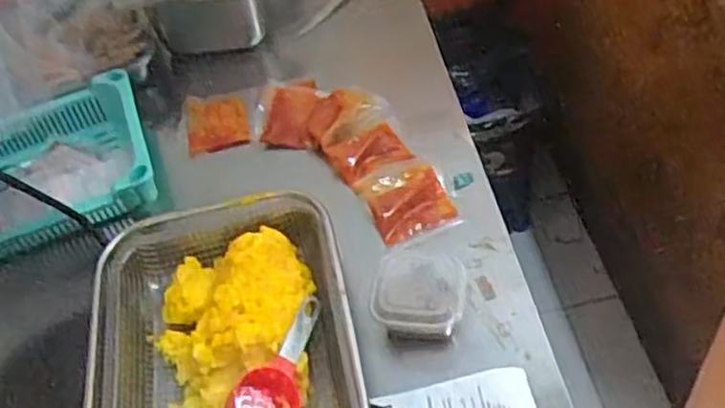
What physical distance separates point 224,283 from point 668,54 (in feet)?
1.91

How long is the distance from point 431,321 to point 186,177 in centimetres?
34.3

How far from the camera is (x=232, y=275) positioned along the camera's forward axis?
0.64m

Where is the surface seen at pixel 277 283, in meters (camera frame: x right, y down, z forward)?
(-0.070, 0.065, 0.633)

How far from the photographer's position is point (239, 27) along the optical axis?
0.89 metres

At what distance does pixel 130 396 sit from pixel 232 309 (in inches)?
4.22

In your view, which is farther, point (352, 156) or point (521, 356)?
point (352, 156)

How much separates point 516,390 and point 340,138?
1.029 ft

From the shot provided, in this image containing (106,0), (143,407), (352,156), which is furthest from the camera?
(106,0)

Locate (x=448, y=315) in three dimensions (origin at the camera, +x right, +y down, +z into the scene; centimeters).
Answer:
(6.8, 8.9, 61.0)

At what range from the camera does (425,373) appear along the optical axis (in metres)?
0.61

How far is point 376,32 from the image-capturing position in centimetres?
92.7

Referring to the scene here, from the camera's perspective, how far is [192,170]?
0.81 metres

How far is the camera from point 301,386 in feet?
1.99

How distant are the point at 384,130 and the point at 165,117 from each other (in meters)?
0.28

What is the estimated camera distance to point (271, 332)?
23.95 inches

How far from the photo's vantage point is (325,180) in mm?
777

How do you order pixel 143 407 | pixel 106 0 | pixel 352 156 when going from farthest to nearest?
pixel 106 0, pixel 352 156, pixel 143 407

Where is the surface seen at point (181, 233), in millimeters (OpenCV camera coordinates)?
(-161, 26, 680)

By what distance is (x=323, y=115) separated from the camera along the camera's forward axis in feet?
2.59

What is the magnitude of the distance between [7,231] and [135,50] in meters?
0.24

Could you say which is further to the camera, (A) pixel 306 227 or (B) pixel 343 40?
(B) pixel 343 40

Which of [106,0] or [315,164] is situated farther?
[106,0]
